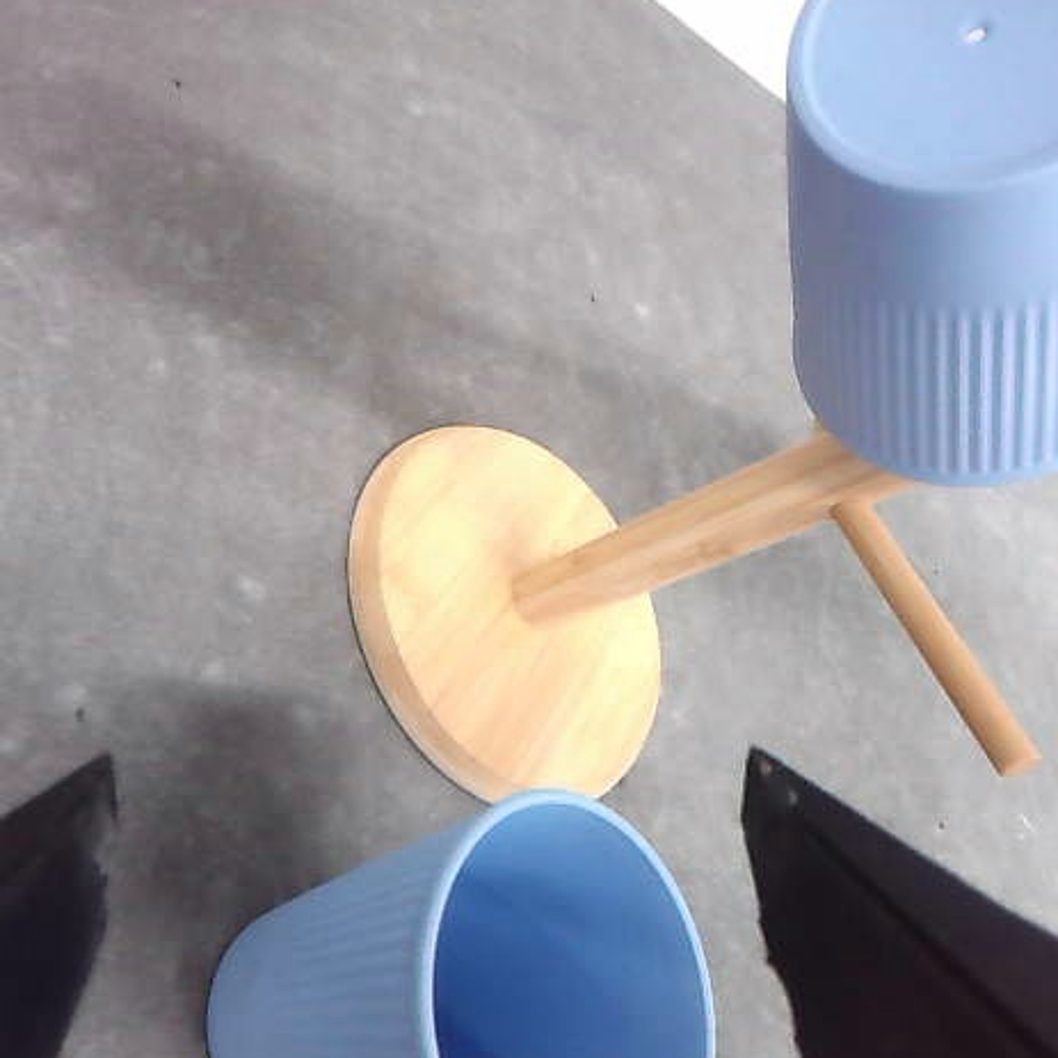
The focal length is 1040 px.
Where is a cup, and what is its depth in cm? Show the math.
Pixel: (522, 949)
Edges: (238, 939), (698, 939)
Apparent size = 698 - 238 = 460 px
Physical size ≈ 11.8 cm
Distance from the camera = focal length × physical size / apparent size = 1040 × 11.8 / 460 = 26.7 cm
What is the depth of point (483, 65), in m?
0.538
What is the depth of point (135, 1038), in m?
0.260
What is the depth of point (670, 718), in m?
0.442
